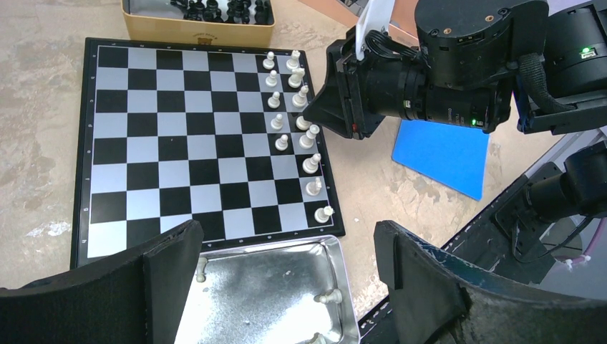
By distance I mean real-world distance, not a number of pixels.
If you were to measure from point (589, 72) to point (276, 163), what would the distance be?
293 millimetres

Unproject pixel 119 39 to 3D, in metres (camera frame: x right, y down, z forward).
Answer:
(-0.247, -0.178, 0.400)

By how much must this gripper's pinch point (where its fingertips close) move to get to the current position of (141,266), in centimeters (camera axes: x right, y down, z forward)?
(-4.2, 0.2, -5.6)

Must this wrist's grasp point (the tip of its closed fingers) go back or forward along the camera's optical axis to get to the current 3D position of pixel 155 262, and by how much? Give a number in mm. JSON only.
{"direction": "back", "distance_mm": 48}

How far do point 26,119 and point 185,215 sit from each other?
0.20 meters

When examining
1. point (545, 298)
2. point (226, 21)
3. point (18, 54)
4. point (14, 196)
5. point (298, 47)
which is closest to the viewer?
point (545, 298)

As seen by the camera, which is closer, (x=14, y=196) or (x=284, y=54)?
(x=14, y=196)

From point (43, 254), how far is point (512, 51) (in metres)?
0.43

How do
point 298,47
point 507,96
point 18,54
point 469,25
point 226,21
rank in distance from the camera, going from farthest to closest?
point 298,47, point 226,21, point 18,54, point 507,96, point 469,25

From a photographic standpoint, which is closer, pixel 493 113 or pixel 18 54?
pixel 493 113

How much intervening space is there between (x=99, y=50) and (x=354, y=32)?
0.31 m

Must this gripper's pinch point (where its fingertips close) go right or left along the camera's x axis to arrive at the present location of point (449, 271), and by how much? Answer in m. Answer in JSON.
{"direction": "right", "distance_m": 0.047}

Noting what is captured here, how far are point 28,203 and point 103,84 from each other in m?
0.15

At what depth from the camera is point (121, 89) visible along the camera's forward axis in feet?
1.18

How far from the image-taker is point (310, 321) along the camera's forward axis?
13.32 inches

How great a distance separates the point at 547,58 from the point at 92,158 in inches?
16.49

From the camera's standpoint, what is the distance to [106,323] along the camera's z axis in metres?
0.08

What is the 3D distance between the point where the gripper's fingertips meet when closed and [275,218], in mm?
213

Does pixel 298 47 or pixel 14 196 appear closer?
pixel 14 196

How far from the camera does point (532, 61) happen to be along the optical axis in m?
0.20

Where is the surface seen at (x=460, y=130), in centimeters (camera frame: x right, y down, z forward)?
(25.7, -7.5, 51.6)

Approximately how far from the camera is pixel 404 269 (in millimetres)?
111

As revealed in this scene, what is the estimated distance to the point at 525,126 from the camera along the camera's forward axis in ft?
0.75

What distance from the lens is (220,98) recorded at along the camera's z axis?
15.44 inches

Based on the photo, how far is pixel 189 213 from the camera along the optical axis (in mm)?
330

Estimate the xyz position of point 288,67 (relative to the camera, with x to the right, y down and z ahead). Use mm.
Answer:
(-29, -153, 441)

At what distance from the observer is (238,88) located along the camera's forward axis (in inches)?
15.96
